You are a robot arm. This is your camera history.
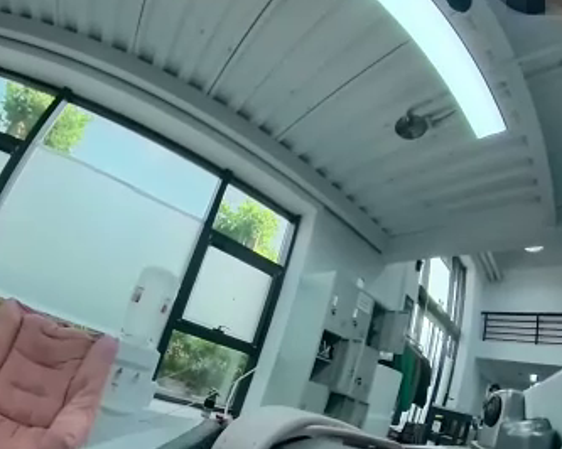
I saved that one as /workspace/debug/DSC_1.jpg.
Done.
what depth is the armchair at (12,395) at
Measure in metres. I'd estimate 0.52 meters.
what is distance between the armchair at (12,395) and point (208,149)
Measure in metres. Around 2.37 meters, point to point.
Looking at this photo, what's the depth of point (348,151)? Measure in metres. Estimated at 2.50 meters.
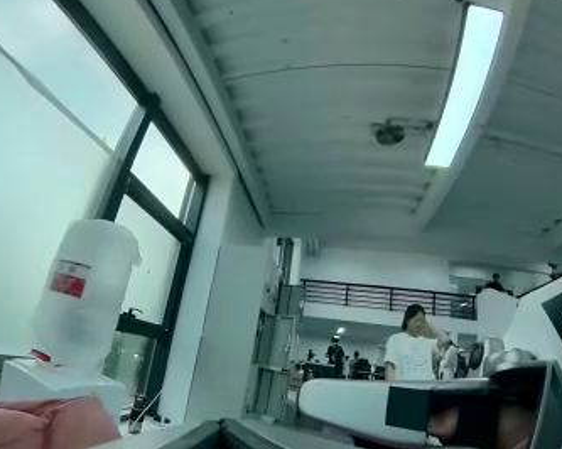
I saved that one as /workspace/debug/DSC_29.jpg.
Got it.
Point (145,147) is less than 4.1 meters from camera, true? Yes.
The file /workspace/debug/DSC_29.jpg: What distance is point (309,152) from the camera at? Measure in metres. About 2.66 meters from the camera.
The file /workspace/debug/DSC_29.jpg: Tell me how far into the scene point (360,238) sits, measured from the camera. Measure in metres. It's about 3.40 meters away.
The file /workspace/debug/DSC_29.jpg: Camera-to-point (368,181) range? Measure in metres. About 2.92 meters.
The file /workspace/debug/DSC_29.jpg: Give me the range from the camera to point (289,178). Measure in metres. Roughly 3.04 meters.
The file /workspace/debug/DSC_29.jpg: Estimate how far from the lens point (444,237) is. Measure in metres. 3.21 meters from the camera.
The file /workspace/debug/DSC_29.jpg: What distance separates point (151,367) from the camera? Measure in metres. 1.61 meters from the camera.
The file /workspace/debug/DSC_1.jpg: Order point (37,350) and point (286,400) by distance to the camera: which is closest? Point (37,350) is in front.
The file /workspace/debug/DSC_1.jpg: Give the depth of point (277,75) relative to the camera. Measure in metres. Around 1.99 meters.
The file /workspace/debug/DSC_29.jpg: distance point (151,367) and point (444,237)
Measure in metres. I'd say 3.64 meters.
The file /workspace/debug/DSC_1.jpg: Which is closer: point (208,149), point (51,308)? Going with point (51,308).
